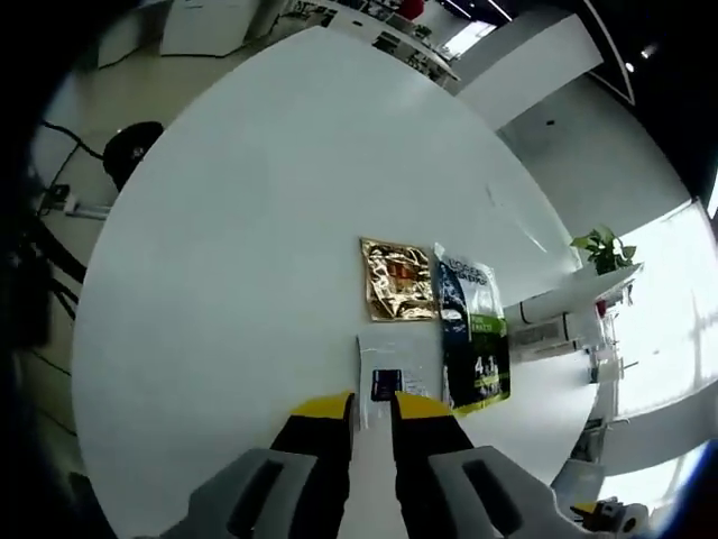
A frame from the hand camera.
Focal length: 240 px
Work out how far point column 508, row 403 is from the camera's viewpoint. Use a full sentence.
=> Judging by eye, point column 508, row 403 is 20.5 centimeters from the camera.
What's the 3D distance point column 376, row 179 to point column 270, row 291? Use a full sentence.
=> The actual distance between point column 376, row 179 and point column 270, row 291 is close to 13.3 centimeters.
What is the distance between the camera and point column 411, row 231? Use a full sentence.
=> Along the camera's viewing axis, point column 411, row 231 is 19.2 centimeters out.
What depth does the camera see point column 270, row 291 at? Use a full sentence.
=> The depth of point column 270, row 291 is 11.6 centimeters.
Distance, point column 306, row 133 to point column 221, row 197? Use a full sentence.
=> As the crow flies, point column 306, row 133 to point column 221, row 197 is 9.8 centimeters.
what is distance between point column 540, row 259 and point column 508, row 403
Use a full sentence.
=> The Euclidean distance from point column 540, row 259 to point column 508, row 403 measures 36.1 centimeters.
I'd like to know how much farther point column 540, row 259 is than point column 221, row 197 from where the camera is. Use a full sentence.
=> The camera's distance to point column 540, row 259 is greater than its distance to point column 221, row 197 by 30.9 centimeters.
